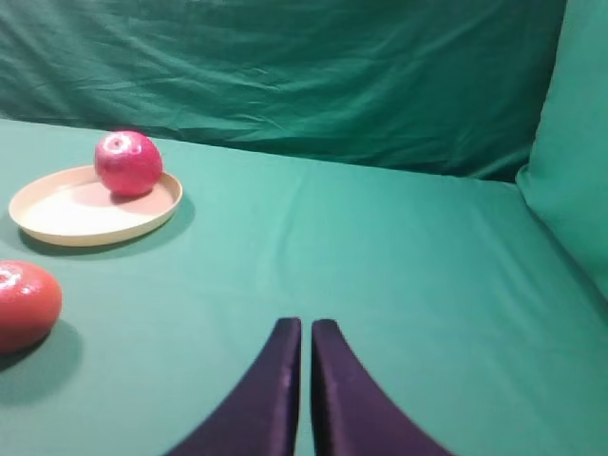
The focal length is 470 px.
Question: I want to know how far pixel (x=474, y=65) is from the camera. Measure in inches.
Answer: The camera is 23 in from pixel (x=474, y=65).

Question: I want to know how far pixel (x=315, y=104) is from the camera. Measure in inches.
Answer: The camera is 25 in from pixel (x=315, y=104).

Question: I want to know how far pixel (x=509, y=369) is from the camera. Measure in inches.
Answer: The camera is 13 in from pixel (x=509, y=369).

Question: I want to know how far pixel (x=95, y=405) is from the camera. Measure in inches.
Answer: The camera is 11 in from pixel (x=95, y=405).

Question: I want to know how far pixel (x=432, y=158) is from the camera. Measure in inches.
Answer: The camera is 26 in from pixel (x=432, y=158).

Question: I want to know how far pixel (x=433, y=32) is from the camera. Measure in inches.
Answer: The camera is 23 in from pixel (x=433, y=32).

